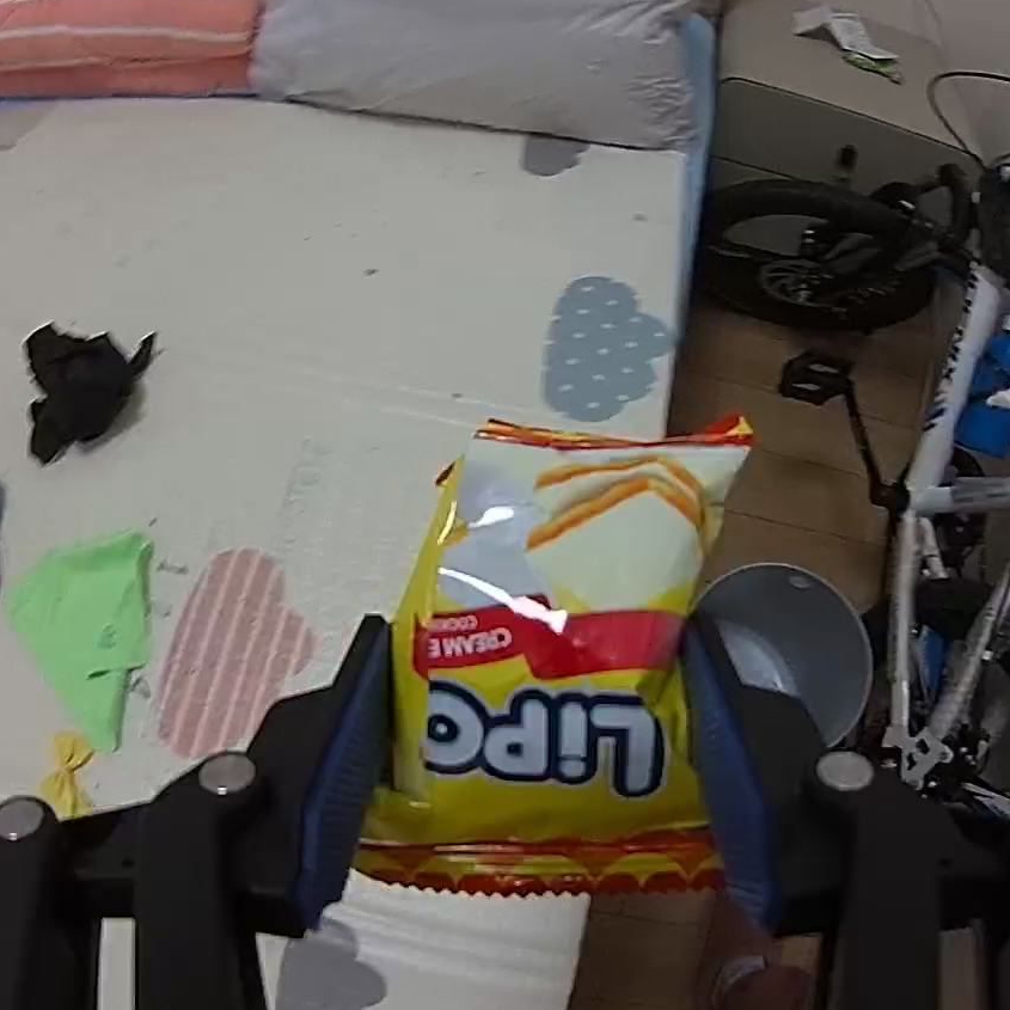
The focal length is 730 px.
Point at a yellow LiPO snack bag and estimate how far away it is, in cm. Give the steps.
Location: (570, 539)
Opposite edges: (392, 635), (679, 661)
Apparent size = sqrt((679 - 392)^2 + (661 - 635)^2) = 288 px
True size: about 4.2 cm
Distance = focal length * true size / apparent size = 730 * 4.2 / 288 = 10.6 cm
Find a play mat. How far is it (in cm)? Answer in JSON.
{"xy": [318, 274], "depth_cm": 66.2}
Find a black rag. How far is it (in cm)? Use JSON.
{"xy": [80, 389], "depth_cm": 51.9}
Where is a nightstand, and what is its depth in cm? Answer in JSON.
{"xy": [821, 93], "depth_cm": 93.3}
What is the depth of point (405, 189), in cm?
72.8
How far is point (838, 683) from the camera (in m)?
0.781
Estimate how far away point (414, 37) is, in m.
0.684
